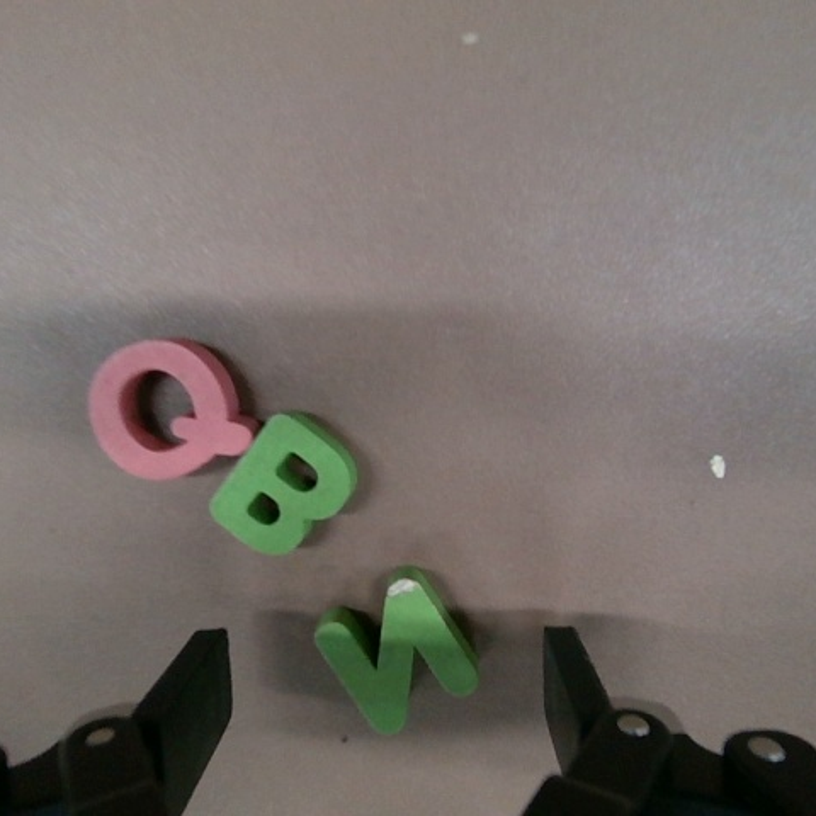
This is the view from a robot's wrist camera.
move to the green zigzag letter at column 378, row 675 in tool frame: Left: 0.1 cm / down: 0.2 cm / back: 0.9 cm.
